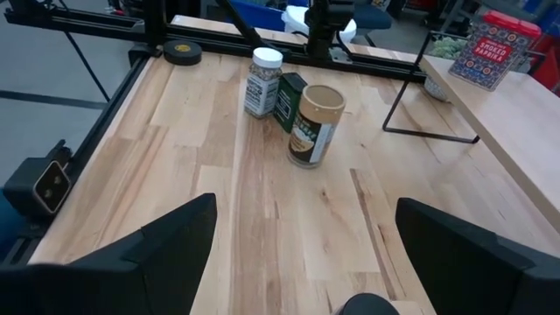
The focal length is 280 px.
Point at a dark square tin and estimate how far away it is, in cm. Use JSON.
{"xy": [290, 100], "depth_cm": 44.1}
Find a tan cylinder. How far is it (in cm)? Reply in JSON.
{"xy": [316, 124], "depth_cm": 36.8}
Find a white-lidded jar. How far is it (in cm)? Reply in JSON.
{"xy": [262, 80], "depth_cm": 44.2}
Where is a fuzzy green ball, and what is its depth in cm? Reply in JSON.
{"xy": [446, 44], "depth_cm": 59.9}
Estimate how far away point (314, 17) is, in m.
0.606
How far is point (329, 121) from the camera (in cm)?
36.5
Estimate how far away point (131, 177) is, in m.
0.358
